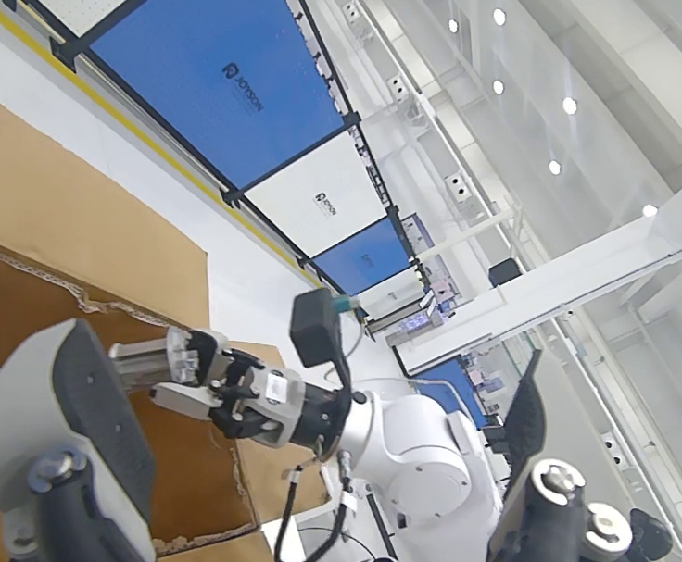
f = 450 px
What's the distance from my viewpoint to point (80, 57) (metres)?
2.243 metres.
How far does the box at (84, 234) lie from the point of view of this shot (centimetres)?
Roughly 39.0 centimetres from the viewpoint.
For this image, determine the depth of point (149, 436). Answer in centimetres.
50.5 centimetres, roughly.
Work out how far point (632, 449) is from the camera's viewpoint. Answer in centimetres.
It's roughly 772.3 centimetres from the lens.
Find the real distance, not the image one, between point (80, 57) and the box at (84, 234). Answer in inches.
Best guess: 94.9 inches.
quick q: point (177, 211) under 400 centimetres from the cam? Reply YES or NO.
YES
